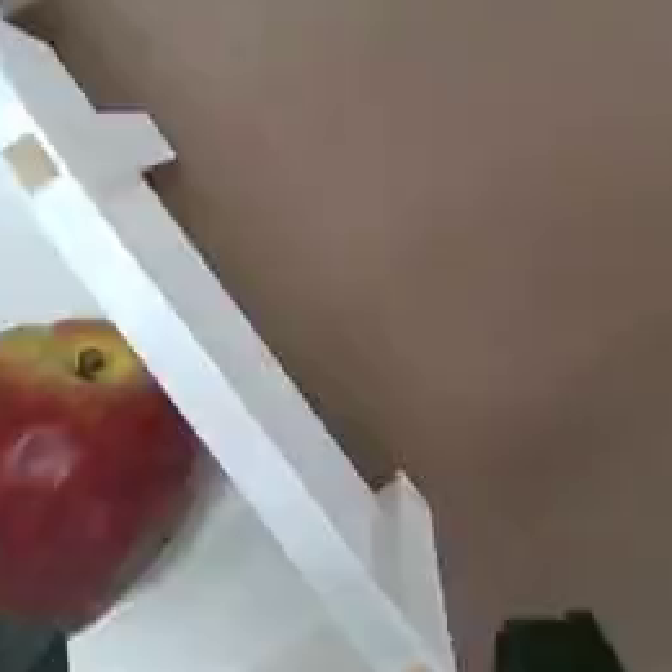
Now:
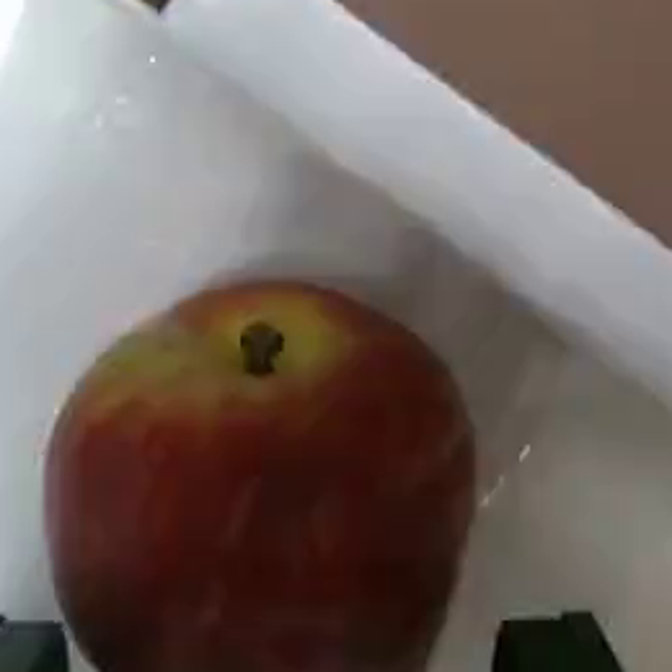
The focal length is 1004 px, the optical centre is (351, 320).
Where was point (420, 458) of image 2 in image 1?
[147, 458]
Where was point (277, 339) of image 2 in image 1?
[100, 362]
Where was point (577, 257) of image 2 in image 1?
[177, 365]
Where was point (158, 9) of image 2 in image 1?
[28, 195]
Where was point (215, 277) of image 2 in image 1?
[105, 314]
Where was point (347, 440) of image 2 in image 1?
[106, 430]
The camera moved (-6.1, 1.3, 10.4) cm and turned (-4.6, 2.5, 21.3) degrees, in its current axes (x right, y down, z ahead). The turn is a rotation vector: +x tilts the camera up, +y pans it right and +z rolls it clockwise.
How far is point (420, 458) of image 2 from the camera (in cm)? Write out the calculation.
Same point in image 1: (147, 458)
Lens distortion: small
Corrected for the turn = (147, 458) rotated by (4.6, -2.5, -21.3) degrees = (154, 452)
Disparity in x = 154 - 420 = -266 px
Pixels from centre = 154 - 351 = -197 px
Depth = (focal length × move right - pixels from centre × move ahead) / disparity = (1004 × (-6.1) - (-197) × 10.4) / (-266) = (-6124.4 - (-2048.8)) / (-266) = -4075.6 / (-266) = 15.3 cm
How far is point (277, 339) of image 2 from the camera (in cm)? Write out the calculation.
Same point in image 1: (100, 362)
Lens distortion: small
Corrected for the turn = (100, 362) rotated by (4.6, -2.5, -21.3) degrees = (73, 380)
Disparity in x = 73 - 277 = -204 px
Pixels from centre = 73 - 351 = -278 px
Depth = (focal length × move right - pixels from centre × move ahead) / disparity = (1004 × (-6.1) - (-278) × 10.4) / (-204) = (-6124.4 - (-2891.2)) / (-204) = -3233.2 / (-204) = 15.8 cm
